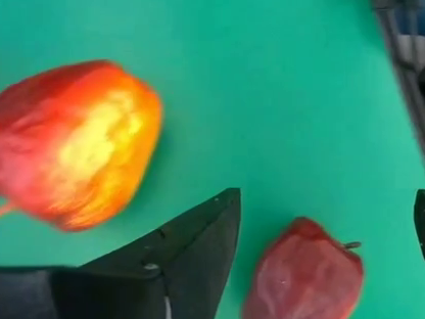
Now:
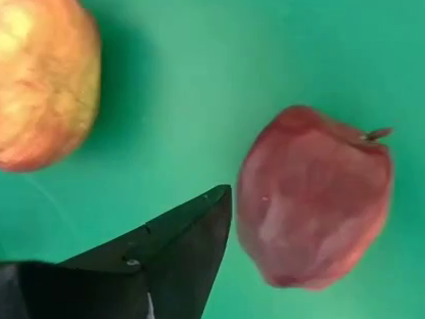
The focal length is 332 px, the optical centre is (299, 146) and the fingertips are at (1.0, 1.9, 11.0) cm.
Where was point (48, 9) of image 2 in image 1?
[150, 116]
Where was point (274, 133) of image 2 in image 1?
[295, 236]
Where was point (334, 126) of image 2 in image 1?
[330, 235]
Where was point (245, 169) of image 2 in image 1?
[269, 259]
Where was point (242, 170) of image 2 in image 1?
[266, 258]
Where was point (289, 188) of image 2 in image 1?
[302, 277]
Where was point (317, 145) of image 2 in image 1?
[323, 248]
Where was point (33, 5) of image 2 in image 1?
[144, 113]
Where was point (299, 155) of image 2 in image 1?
[310, 254]
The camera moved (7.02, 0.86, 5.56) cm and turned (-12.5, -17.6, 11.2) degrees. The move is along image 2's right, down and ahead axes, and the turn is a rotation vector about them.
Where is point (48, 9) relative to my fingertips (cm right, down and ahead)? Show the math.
Match in image 1: (150, 116)
Lens distortion: small
Corrected for the turn = (150, 116) rotated by (12.5, 17.6, -11.2) degrees = (248, 65)
Disparity in x = 248 - 48 = 200 px
Pixels from centre = 248 - 299 = -51 px
Depth = (focal length * move right - pixels from centre * move ahead) / disparity = (332 * 7.02 - (-51) * 5.56) / 200 = (2330.64 - (-283.56)) / 200 = 2614.2 / 200 = 13.1 cm
Right of the camera = (x - centre x) * depth / focal length = (48 - 299) * 13.1 / 332 = -9.9 cm
Down from the camera = (y - centre y) * depth / focal length = (9 - 146) * 13.1 / 332 = -5.4 cm
From the fingertips = (right, down, depth) - fingertips = (-9.9, -5.4, 13.1) - (1.0, 1.9, 11.0) = (-10.9, -7.3, 2.1) cm
Would the fingertips close on that exact spot? no
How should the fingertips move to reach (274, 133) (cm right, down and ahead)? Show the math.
Match in image 1: (295, 236)
Lens distortion: small
Corrected for the turn = (295, 236) rotated by (12.5, 17.6, -11.2) degrees = (409, 153)
Disparity in x = 409 - 274 = 135 px
Pixels from centre = 409 - 299 = 110 px
Depth = (focal length * move right - pixels from centre * move ahead) / disparity = (332 * 7.02 - 110 * 5.56) / 135 = (2330.64 - 611.6) / 135 = 1719.04 / 135 = 12.7 cm
Right of the camera = (x - centre x) * depth / focal length = (274 - 299) * 12.7 / 332 = -1.0 cm
Down from the camera = (y - centre y) * depth / focal length = (133 - 146) * 12.7 / 332 = -0.5 cm
From the fingertips = (right, down, depth) - fingertips = (-1.0, -0.5, 12.7) - (1.0, 1.9, 11.0) = (-2.0, -2.4, 1.7) cm
Would the fingertips close on that exact spot? no
